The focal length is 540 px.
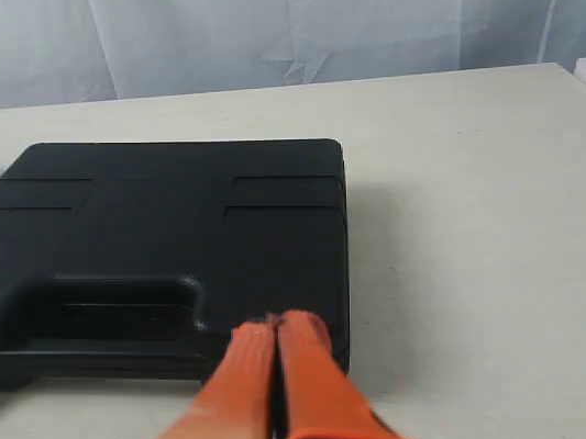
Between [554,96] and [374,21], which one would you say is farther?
[374,21]

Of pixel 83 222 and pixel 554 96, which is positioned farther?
pixel 554 96

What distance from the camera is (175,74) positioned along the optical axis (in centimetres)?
72.2

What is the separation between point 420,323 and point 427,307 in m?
0.015

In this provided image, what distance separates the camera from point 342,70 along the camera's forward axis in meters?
0.744

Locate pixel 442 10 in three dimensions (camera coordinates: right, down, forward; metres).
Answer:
(0.192, -0.270, 0.703)

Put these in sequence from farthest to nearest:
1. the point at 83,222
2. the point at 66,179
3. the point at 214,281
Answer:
the point at 66,179 → the point at 83,222 → the point at 214,281

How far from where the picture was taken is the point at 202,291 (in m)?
0.297

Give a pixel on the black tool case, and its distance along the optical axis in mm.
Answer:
[161, 235], 340 mm

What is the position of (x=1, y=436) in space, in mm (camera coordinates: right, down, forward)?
(-160, 119, 299)

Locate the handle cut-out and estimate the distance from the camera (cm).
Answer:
(121, 306), 33.0 cm

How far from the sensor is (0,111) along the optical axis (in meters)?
0.668

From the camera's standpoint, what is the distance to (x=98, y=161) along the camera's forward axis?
425 millimetres

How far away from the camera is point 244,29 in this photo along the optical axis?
0.698 meters

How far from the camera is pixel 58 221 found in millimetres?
360

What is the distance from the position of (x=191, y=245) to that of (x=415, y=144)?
11.25 inches

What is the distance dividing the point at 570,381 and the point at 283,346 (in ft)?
0.874

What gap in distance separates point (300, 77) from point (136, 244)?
474 millimetres

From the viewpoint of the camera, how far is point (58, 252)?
0.333 metres
